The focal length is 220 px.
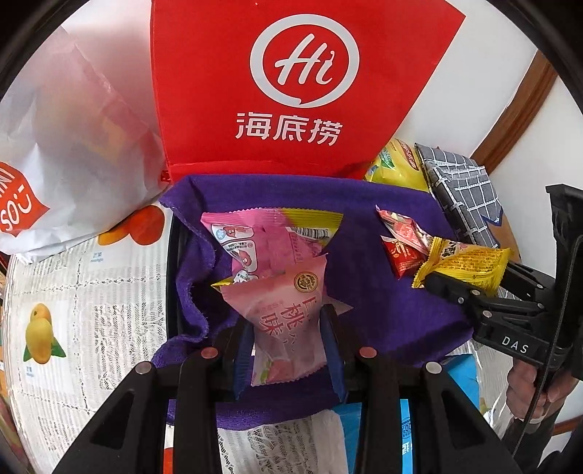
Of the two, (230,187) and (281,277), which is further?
(230,187)

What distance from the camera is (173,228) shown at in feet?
0.545

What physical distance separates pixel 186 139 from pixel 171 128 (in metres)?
0.018

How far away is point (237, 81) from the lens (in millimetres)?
125

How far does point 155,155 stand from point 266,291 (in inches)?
7.90

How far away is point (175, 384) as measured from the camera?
6.2cm

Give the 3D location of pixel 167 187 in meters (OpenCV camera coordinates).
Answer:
(-0.139, -0.076, 0.224)

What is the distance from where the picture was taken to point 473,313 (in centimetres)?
10.5

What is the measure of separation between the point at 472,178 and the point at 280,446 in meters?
0.515

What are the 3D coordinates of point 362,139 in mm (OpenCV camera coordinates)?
(75, -114, 194)

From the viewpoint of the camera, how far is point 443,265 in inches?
6.16

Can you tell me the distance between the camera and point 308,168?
0.722ft

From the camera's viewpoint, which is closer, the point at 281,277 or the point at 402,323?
the point at 281,277

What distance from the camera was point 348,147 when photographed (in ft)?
0.660

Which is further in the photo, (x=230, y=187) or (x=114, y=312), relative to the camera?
(x=230, y=187)

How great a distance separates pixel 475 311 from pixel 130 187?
0.299 m

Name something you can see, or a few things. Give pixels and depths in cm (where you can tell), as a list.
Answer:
- purple towel (383, 314): 20.2 cm
- pink-and-yellow packet (270, 237): 14.3 cm
- pale pink peach-flavour snack packet (292, 303): 11.0 cm
- fruit-print tablecloth (73, 310)

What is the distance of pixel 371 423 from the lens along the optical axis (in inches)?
1.70
